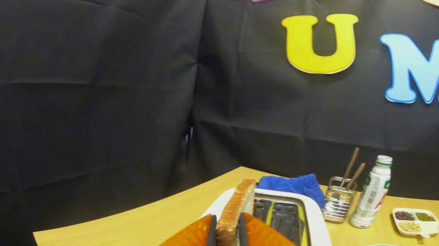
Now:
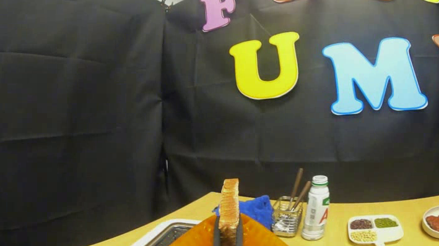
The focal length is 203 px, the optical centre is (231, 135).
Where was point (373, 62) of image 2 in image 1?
[427, 58]
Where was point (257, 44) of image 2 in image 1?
[313, 19]
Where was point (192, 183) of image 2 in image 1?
[219, 155]
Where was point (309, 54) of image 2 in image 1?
[364, 39]
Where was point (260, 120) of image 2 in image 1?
[309, 95]
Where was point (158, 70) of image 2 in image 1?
[198, 34]
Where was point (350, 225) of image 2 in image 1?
[395, 216]
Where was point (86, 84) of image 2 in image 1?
[120, 35]
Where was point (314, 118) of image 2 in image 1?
[366, 101]
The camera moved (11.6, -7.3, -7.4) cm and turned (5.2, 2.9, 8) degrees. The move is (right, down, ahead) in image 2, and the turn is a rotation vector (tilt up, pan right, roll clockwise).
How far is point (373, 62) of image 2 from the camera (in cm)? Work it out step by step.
Match in image 1: (427, 58)
Lens distortion: too large to triangulate
Estimated depth ~ 53.2 cm
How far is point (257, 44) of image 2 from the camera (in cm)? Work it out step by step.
Match in image 1: (313, 19)
Lens distortion: too large to triangulate
Estimated depth ~ 79.1 cm
